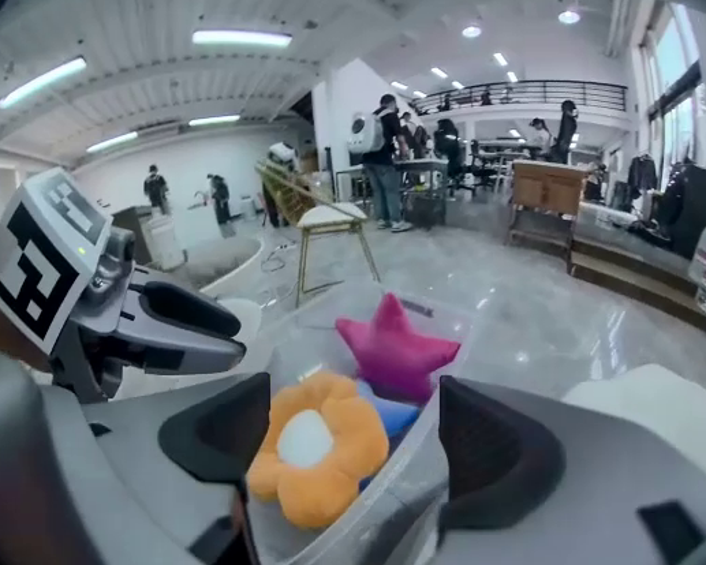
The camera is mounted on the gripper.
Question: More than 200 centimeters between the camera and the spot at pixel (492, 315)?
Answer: no

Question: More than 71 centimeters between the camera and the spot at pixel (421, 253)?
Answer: yes

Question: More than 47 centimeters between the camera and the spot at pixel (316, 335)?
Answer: yes

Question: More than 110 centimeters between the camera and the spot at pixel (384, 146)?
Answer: yes

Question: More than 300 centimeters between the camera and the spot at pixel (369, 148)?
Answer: no

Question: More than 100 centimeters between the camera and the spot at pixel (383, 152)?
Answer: yes

